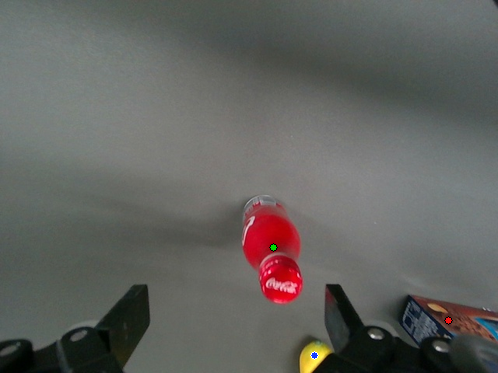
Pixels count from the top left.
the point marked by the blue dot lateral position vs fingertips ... right 3 in
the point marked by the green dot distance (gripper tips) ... 3 in
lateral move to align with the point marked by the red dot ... right 9 in
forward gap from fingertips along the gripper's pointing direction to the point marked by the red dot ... 7 in
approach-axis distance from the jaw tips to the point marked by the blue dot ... 7 in
